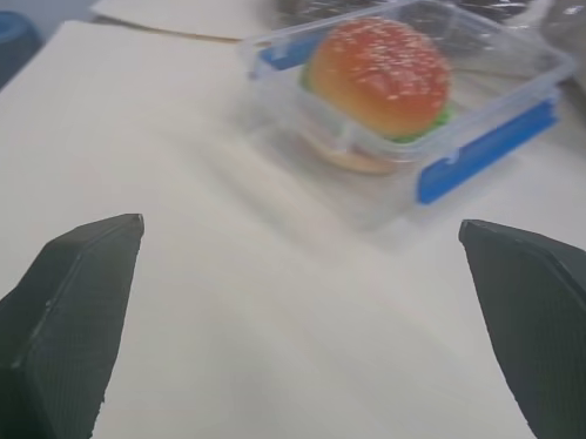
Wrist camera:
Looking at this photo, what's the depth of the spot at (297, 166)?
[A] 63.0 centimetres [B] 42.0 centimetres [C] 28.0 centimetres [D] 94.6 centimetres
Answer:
[C]
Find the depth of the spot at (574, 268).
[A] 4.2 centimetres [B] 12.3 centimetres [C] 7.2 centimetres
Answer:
[C]
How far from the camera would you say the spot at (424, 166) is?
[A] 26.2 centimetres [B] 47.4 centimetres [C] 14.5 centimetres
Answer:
[A]
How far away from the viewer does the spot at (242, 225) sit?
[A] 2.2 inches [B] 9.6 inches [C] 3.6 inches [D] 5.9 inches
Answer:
[B]
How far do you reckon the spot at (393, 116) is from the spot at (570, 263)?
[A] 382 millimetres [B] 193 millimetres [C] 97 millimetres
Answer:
[B]
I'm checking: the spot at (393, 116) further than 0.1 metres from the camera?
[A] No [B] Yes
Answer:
[B]
